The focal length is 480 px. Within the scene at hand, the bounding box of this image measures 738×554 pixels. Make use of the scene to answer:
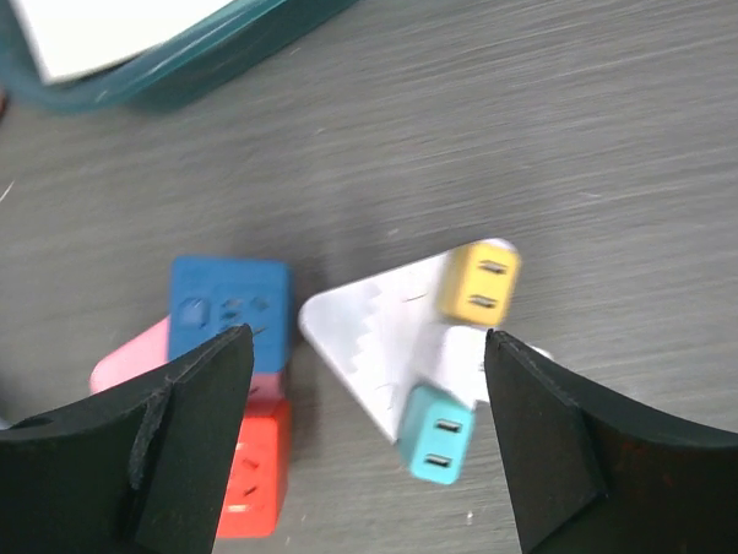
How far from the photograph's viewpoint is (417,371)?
275mm

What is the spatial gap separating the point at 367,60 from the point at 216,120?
0.388ft

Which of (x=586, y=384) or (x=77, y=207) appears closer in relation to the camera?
(x=586, y=384)

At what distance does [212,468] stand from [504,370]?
0.077m

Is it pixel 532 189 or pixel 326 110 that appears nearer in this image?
pixel 532 189

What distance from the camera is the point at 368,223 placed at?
0.332 metres

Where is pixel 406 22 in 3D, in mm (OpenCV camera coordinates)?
(27, -180, 340)

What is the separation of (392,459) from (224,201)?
215mm

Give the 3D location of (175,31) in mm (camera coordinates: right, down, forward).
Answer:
(-110, -141, 275)

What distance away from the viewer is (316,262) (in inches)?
13.19

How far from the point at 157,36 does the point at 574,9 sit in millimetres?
269

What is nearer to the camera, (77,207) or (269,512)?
(269,512)

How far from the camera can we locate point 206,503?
0.111 meters

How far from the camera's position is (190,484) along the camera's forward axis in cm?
10.2

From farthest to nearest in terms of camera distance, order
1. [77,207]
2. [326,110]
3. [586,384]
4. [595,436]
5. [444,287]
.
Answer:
1. [77,207]
2. [326,110]
3. [444,287]
4. [586,384]
5. [595,436]

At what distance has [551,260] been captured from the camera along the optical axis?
312 mm

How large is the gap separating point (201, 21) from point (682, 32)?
0.304 metres

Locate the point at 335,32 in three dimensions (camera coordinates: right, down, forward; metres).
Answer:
(-0.024, -0.176, 0.347)

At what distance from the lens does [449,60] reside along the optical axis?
13.11 inches

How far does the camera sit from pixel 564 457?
8.5 centimetres

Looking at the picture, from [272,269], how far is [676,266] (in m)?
0.251

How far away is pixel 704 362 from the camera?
29.4 centimetres

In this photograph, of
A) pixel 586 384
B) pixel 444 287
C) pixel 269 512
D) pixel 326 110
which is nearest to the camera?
pixel 586 384
